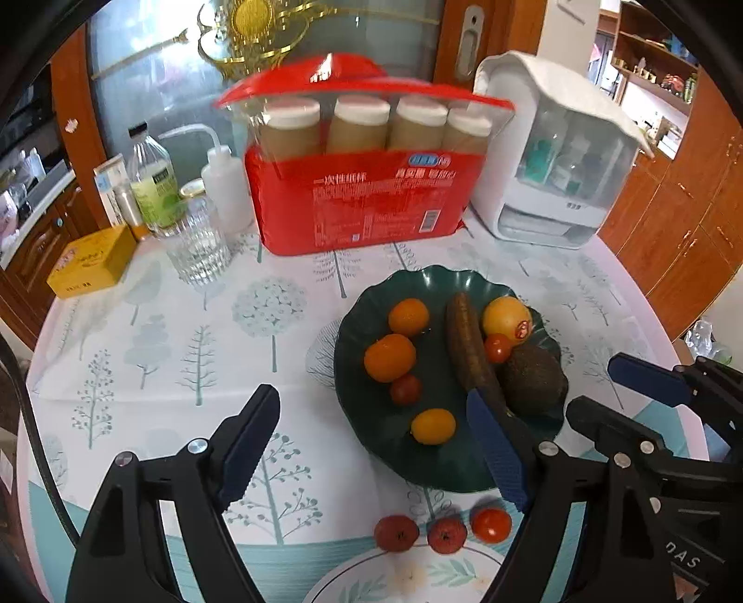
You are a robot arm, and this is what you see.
true width of the small red tomato @ (x=406, y=388): 2.8 cm
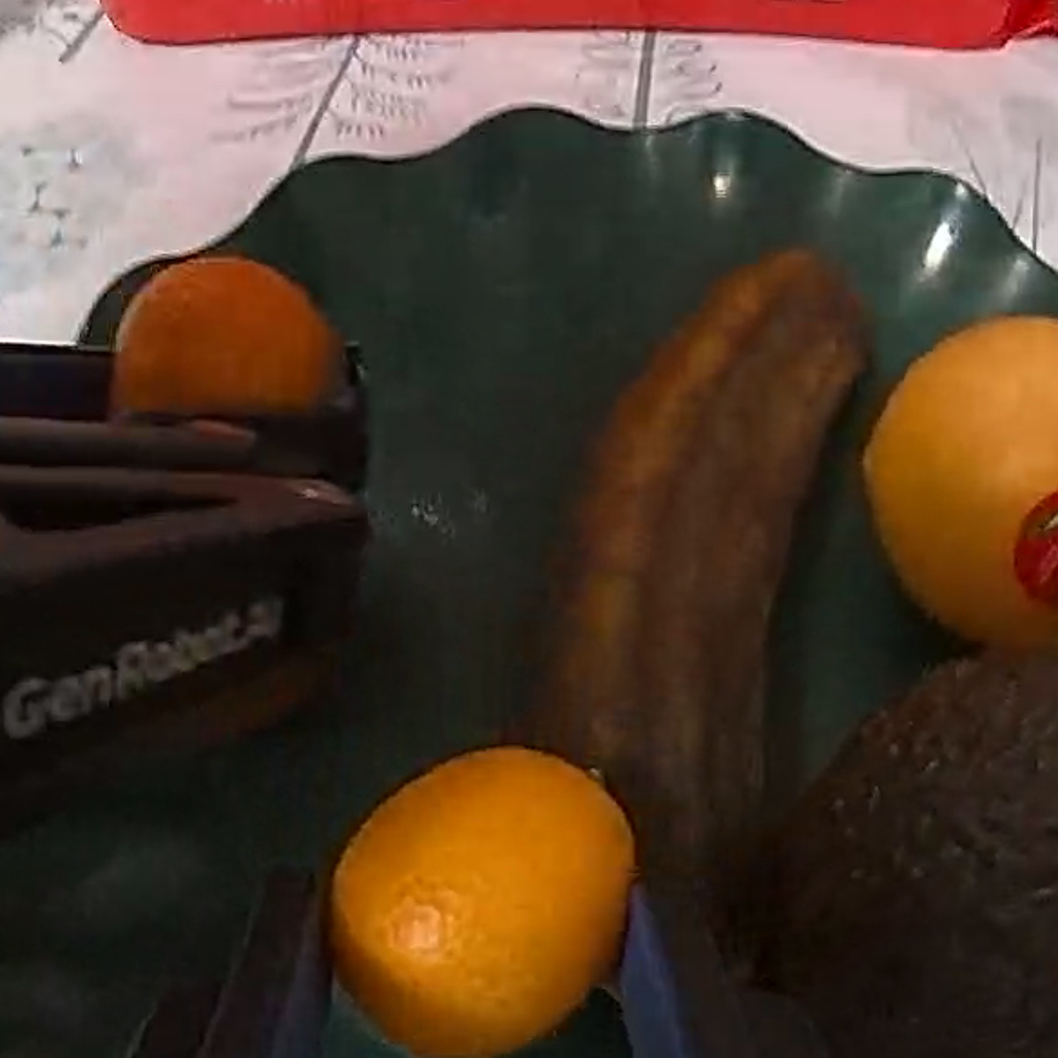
true width of the small yellow fruit @ (x=484, y=890): 3.5 cm
